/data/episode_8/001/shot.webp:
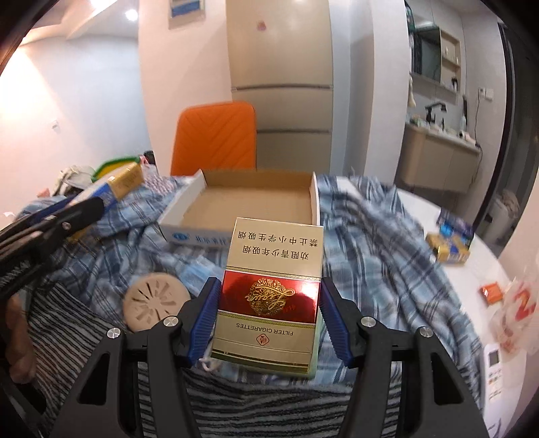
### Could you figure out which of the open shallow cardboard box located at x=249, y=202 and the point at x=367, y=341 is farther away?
the open shallow cardboard box located at x=249, y=202

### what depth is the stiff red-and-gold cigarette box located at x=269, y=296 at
0.107 m

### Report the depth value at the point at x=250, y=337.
0.099 m

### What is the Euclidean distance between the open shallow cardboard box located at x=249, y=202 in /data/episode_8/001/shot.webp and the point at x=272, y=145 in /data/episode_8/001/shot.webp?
0.772 m

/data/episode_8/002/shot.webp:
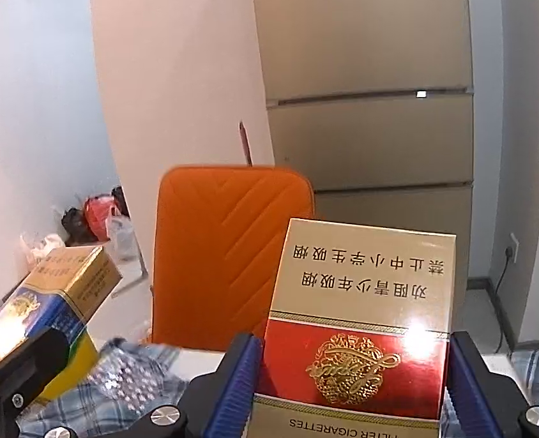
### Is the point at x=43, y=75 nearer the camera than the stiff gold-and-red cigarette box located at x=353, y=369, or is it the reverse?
the stiff gold-and-red cigarette box located at x=353, y=369

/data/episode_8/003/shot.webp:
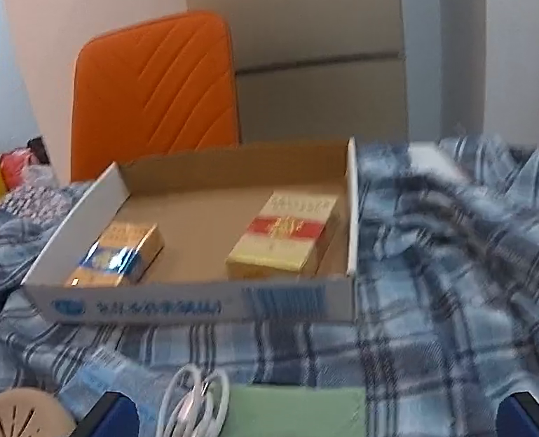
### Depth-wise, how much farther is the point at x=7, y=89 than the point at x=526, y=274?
2.599 m

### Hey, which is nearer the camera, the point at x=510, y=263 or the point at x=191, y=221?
the point at x=510, y=263

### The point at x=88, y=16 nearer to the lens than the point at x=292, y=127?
no

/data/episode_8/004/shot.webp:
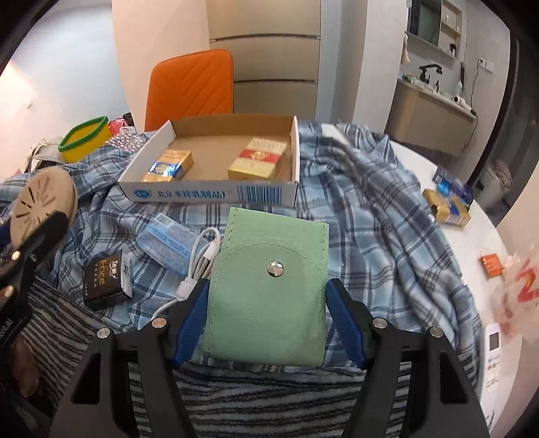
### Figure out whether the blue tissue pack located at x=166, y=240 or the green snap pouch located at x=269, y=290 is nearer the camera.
the green snap pouch

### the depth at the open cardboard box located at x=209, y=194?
0.230 m

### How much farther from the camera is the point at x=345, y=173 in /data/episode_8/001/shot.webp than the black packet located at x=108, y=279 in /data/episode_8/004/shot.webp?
1.394 m

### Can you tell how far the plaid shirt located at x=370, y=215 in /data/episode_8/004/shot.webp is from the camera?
0.221 m

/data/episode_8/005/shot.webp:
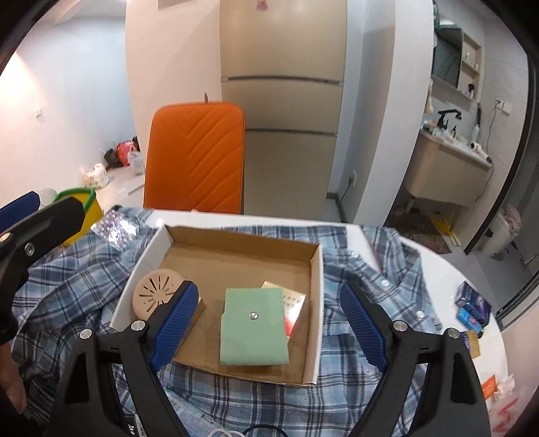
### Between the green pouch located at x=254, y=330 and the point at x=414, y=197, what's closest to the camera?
the green pouch located at x=254, y=330

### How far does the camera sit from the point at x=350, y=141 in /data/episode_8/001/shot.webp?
1.379 m

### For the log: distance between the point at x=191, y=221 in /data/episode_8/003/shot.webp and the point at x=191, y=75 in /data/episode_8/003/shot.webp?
0.349 m

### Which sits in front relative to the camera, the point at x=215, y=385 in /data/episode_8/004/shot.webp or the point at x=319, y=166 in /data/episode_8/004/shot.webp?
the point at x=215, y=385 in /data/episode_8/004/shot.webp

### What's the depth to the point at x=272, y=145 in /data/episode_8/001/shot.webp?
1.051 m

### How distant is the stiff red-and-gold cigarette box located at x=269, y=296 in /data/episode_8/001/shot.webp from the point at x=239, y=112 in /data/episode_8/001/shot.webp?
0.639 m

